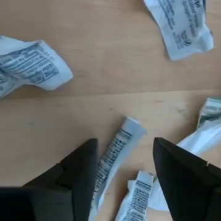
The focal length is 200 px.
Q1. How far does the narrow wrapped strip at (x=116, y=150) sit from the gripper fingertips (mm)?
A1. About 7 mm.

